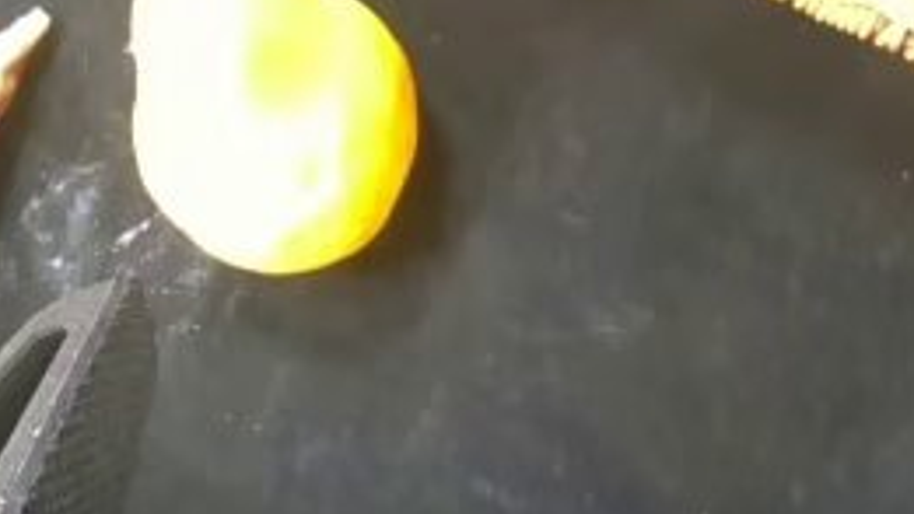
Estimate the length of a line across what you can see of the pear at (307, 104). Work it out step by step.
Actual size ~ 6.8 cm
Edge pixels: (134, 104), (418, 104)
Size in the image = 418 - 134 = 284 px
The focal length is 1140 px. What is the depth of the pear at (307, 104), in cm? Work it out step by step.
Depth = focal length * actual size / size in the image = 1140 * 6.8 / 284 = 27.3 cm
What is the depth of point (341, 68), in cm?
26.8
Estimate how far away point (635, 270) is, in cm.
28.6
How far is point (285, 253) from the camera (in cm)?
27.6
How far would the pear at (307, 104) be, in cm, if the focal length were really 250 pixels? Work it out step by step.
Depth = focal length * actual size / size in the image = 250 * 6.8 / 284 = 6.0 cm
